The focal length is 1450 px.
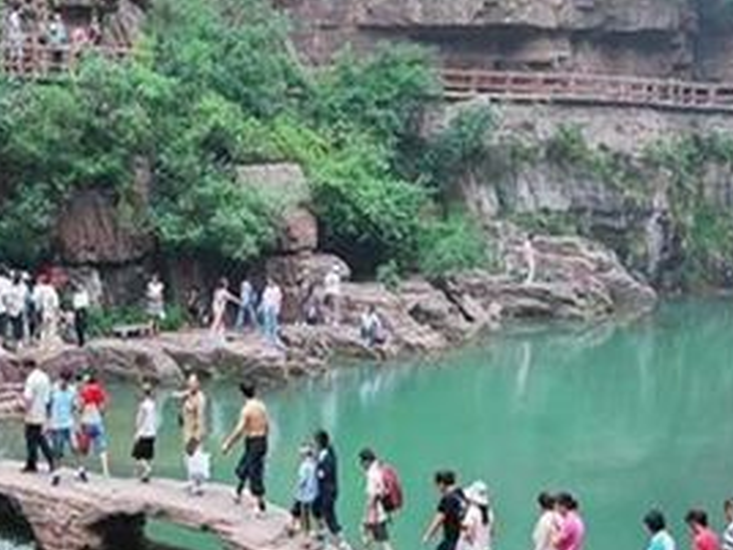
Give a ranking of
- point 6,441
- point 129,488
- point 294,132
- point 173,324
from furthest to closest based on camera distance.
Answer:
point 294,132 > point 173,324 > point 6,441 > point 129,488

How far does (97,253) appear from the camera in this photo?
25873mm

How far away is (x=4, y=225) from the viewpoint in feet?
78.3

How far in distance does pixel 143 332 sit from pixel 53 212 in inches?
103

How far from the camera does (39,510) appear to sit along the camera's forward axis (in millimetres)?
14030

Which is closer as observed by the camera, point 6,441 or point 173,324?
point 6,441

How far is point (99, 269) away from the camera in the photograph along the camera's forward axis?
26137 millimetres

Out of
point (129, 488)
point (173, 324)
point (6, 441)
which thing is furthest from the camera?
point (173, 324)

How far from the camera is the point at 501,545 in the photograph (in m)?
16.2

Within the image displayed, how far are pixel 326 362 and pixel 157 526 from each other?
11145mm

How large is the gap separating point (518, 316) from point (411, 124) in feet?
18.8

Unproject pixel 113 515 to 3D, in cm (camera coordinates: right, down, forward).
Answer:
(-243, 232, 1376)

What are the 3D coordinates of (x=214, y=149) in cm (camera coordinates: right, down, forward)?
(-302, -250, 2894)

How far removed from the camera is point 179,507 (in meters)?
13.6

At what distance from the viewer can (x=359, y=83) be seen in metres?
35.1

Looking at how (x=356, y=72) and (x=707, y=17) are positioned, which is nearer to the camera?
(x=356, y=72)

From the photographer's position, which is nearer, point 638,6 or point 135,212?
point 135,212

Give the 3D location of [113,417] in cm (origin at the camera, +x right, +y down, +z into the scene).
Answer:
(-368, 207, 2093)

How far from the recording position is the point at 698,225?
4025 cm

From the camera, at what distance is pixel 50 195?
81.5 ft

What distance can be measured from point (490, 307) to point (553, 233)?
481 cm

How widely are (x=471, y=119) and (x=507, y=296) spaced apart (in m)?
4.87

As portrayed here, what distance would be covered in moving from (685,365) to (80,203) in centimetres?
1239
